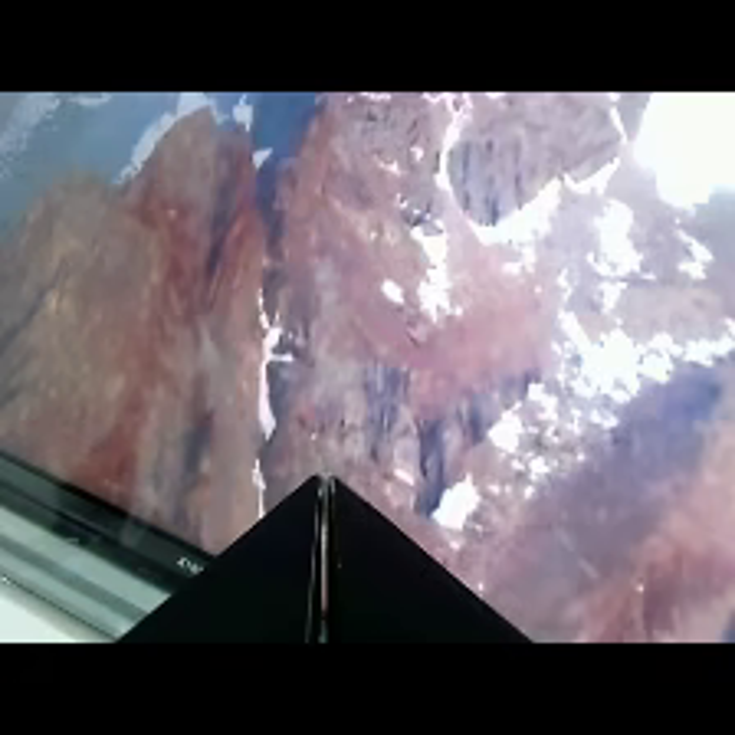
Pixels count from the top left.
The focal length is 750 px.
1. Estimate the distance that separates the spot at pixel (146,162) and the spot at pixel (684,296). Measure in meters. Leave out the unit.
0.275
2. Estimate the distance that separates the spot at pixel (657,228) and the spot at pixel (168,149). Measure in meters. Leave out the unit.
0.245
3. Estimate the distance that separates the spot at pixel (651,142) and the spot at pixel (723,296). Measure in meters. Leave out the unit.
0.072
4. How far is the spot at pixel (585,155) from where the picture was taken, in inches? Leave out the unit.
12.9
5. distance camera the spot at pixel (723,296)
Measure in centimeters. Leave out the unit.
30.9
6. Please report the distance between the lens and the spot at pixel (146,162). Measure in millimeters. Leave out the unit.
404
